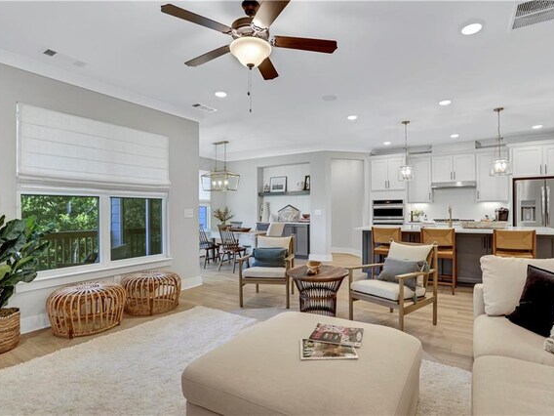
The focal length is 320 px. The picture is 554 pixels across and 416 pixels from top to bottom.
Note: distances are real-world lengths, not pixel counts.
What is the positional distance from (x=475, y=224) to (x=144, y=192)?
202 inches

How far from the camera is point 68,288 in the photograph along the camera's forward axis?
3343mm

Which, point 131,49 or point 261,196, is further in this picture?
point 261,196

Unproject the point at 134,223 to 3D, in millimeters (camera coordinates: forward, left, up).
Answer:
(4501, 2005, -212)

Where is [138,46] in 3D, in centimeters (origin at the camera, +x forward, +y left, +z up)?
(306, 133, 155)

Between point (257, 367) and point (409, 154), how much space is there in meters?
7.13

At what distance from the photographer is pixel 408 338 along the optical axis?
6.31 ft

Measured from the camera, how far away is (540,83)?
12.5ft

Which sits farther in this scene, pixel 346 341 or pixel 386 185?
pixel 386 185

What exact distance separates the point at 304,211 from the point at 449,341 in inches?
237

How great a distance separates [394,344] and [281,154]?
698 centimetres

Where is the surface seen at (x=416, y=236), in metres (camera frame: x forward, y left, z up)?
(5.27, -2.37, -0.49)

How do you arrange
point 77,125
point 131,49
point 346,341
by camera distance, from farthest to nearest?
1. point 77,125
2. point 131,49
3. point 346,341

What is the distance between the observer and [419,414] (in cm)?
186

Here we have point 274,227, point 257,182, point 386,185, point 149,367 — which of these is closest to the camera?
point 149,367

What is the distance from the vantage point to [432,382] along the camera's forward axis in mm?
2198

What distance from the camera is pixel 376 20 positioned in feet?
8.34

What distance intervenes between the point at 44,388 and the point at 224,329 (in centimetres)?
149

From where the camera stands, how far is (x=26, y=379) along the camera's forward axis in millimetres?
2345

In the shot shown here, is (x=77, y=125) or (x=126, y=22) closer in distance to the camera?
(x=126, y=22)

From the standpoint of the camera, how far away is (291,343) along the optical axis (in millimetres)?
1845

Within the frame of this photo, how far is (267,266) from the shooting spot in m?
4.20

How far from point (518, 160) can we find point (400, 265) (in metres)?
5.09
